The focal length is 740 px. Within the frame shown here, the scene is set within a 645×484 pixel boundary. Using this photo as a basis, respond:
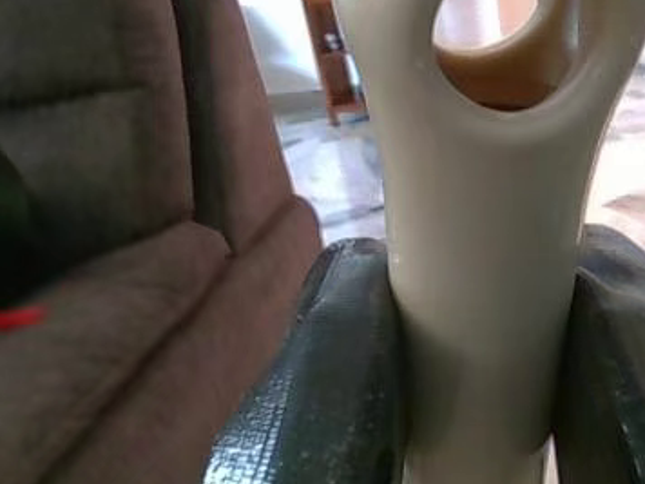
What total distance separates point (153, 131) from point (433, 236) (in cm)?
86.0

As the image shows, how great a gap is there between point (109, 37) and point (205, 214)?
242 mm

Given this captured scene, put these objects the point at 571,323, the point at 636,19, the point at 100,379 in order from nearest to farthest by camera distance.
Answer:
the point at 636,19 → the point at 571,323 → the point at 100,379

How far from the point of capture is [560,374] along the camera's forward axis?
8.5cm

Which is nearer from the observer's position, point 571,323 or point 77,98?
point 571,323

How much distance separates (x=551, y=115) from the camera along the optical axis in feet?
0.208

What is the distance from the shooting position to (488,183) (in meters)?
0.066

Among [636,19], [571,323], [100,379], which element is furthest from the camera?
[100,379]

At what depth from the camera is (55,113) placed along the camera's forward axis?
89.4 centimetres

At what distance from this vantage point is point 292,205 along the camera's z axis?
1.121 metres

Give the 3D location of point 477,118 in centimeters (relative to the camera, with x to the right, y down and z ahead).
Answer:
(1.3, -1.1, 6.3)

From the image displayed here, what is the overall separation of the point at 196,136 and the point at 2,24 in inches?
9.60

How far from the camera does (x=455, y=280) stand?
7.3cm

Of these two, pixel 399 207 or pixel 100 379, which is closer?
pixel 399 207

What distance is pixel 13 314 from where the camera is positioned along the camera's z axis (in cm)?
84.5

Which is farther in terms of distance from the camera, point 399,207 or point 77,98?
point 77,98

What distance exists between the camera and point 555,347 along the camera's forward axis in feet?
0.266

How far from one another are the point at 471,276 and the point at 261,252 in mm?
966

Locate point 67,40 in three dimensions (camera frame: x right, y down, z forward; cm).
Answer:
(-28.3, -22.6, 86.9)

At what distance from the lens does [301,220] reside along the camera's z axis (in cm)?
112.1

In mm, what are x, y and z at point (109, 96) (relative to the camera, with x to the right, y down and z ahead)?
(-241, -166, 880)
